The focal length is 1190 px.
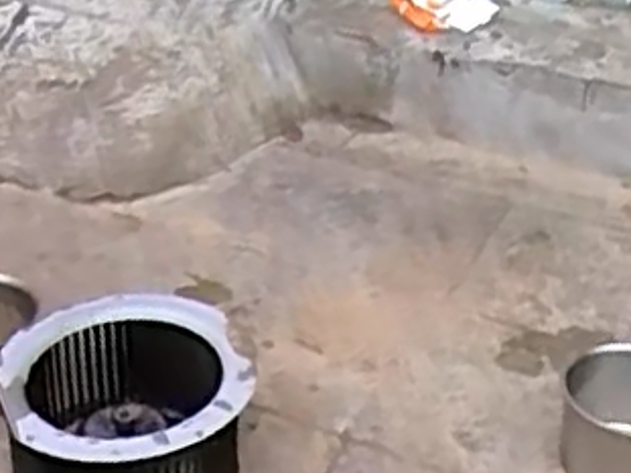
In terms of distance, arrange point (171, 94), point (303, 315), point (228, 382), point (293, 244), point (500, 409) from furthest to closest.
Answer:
point (171, 94) → point (293, 244) → point (303, 315) → point (500, 409) → point (228, 382)

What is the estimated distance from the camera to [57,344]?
1254mm

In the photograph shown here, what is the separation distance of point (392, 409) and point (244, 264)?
1.158 feet

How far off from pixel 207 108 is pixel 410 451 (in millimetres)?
818

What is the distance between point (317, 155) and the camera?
1.97m

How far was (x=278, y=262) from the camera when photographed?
5.486 ft

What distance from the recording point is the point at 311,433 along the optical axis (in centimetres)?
132.5

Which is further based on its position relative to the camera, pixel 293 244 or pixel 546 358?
pixel 293 244

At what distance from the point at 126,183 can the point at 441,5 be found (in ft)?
2.30

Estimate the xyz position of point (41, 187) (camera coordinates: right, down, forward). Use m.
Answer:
(-0.413, -0.073, 1.783)

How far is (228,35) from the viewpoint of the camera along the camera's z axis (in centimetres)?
213.1

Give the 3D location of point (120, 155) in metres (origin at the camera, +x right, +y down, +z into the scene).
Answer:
(-0.310, -0.129, 1.882)

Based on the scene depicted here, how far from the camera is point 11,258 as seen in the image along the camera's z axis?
1.65m

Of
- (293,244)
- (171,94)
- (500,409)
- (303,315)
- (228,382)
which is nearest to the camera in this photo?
(228,382)

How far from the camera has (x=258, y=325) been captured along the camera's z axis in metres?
1.51

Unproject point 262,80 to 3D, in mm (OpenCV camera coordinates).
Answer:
(-88, -260, 1972)

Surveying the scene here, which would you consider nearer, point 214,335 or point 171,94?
point 214,335

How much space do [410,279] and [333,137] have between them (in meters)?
0.45

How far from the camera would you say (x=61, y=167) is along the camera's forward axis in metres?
1.84

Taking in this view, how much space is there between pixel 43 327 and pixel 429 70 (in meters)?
0.99

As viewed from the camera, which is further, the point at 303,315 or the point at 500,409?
the point at 303,315

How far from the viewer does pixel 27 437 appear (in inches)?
43.66

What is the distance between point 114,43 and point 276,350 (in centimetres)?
86.0
